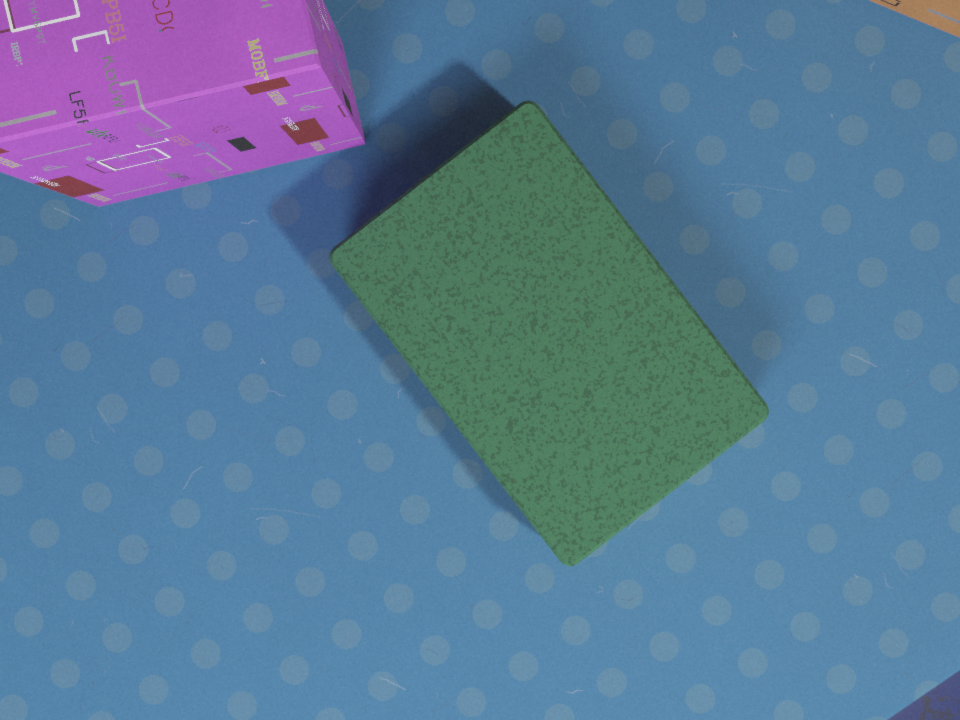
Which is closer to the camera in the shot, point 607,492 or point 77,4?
point 77,4

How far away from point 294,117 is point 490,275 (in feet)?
0.21

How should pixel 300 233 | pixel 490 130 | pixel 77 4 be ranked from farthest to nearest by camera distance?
pixel 300 233 > pixel 490 130 > pixel 77 4

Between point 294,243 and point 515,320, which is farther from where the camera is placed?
point 294,243

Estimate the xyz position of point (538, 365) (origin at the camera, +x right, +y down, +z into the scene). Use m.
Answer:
(0.015, 0.001, 0.296)

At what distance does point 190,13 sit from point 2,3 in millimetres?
38

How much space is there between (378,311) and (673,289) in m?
0.08

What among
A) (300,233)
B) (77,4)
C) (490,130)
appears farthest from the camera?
(300,233)

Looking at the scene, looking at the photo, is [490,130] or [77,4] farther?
[490,130]

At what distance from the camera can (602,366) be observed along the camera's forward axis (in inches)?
11.65

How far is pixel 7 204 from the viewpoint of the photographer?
0.32 metres

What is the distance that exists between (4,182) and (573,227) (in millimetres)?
162

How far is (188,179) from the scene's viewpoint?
31.1 cm

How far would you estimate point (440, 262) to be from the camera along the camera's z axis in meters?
0.29

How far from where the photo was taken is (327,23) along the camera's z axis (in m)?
0.28

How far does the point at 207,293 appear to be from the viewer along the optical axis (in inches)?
12.64

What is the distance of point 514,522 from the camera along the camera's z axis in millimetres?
322

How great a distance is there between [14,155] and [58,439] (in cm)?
10.5

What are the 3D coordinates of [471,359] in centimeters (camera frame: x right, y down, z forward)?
(-0.2, 0.0, 29.6)

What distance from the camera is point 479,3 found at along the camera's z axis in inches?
12.59

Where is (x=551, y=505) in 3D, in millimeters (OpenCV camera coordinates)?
(19, 38, 296)

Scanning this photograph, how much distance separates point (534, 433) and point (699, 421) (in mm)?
43

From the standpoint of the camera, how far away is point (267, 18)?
0.752ft
